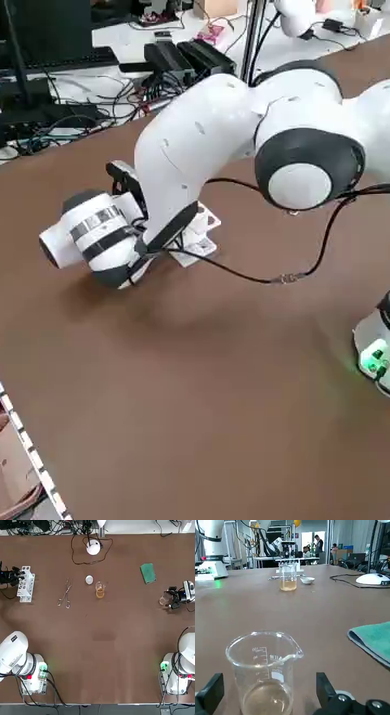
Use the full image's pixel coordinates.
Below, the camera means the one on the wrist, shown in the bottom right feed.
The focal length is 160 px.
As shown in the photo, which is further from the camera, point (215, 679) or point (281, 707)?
point (281, 707)

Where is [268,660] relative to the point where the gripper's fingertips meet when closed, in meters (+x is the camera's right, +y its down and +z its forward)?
(-0.005, -0.009, 0.016)

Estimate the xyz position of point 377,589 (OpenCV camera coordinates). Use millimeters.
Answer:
(324, -107, 626)

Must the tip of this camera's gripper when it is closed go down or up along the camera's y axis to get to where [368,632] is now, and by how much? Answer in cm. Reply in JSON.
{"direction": "up", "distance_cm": 3.0}

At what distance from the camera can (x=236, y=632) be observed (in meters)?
0.310

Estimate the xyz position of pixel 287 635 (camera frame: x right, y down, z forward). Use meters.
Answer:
(-0.010, 0.033, 0.299)

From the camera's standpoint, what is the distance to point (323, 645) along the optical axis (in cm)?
26.6

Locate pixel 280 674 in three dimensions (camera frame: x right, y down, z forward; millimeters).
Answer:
(-13, 62, 171)

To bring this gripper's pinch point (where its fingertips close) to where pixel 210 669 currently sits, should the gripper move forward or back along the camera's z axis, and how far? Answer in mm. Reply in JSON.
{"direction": "forward", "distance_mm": 53}

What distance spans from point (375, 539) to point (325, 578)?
0.916 meters

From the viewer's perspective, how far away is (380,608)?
1.423 ft

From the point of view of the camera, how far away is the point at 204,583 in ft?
2.926

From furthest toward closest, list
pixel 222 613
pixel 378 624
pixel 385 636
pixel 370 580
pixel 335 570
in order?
pixel 335 570 > pixel 370 580 > pixel 222 613 > pixel 378 624 > pixel 385 636

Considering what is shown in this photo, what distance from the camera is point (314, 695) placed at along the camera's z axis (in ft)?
0.564

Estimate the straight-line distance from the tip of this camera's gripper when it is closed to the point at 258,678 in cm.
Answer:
2.7

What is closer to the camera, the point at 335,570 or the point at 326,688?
the point at 326,688

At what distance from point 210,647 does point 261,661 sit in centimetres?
13.8

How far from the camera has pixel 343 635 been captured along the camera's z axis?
0.294m

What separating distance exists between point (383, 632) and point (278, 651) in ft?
0.655

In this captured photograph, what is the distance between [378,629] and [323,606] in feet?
0.623

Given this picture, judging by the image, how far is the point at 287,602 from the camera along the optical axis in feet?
1.628

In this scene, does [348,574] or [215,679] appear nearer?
[215,679]

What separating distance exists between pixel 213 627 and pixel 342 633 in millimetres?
269

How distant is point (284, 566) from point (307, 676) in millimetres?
495

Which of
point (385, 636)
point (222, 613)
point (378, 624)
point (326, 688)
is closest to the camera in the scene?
point (326, 688)

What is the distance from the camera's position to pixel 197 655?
0.237m

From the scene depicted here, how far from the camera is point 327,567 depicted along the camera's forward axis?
4.785 ft
